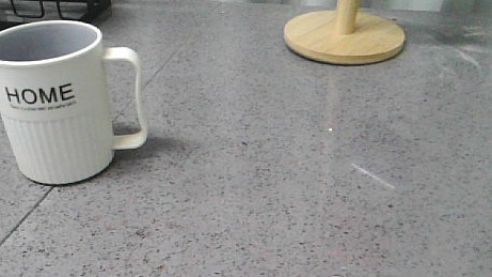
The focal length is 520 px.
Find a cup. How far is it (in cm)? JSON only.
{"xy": [45, 67], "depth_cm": 33.0}
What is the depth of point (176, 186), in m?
0.385
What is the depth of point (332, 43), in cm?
55.3
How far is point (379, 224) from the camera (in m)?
0.341
